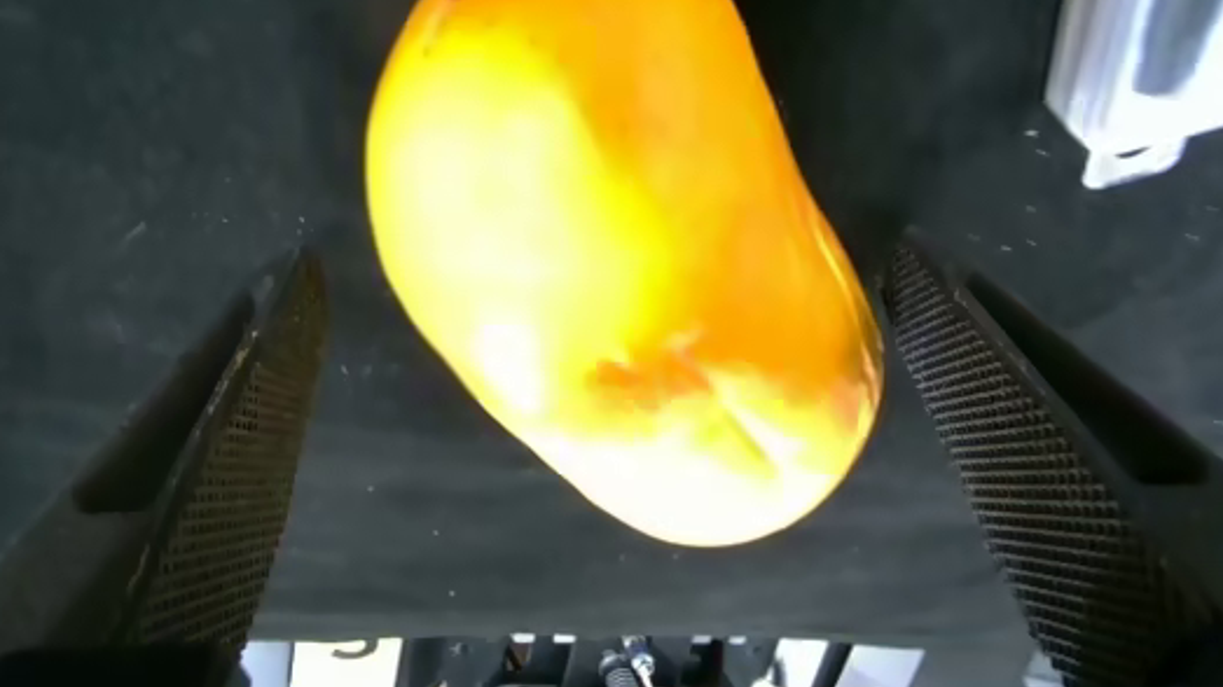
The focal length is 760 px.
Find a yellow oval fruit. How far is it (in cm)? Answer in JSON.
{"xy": [618, 265], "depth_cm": 8.1}
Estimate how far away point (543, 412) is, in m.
0.094
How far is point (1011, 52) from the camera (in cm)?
11.7
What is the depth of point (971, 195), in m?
0.139
